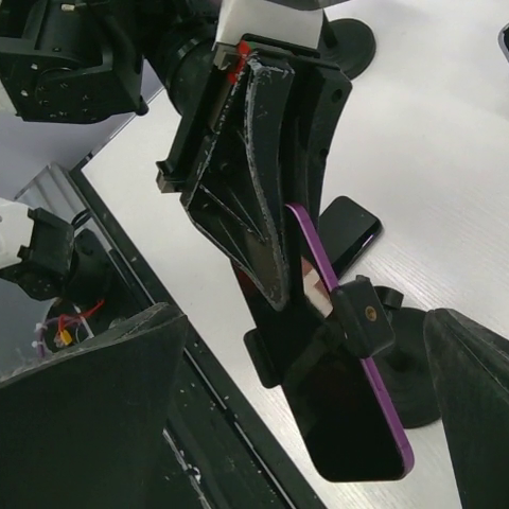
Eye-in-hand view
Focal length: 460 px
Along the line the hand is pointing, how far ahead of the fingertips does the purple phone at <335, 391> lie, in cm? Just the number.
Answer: 1.2
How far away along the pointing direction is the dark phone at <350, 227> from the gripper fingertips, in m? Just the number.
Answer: 0.267
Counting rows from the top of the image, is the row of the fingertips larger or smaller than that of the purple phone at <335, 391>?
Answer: smaller
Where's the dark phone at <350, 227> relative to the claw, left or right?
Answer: right
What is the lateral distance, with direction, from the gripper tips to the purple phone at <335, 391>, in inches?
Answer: right: 0.6
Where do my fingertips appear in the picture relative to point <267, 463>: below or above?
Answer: above
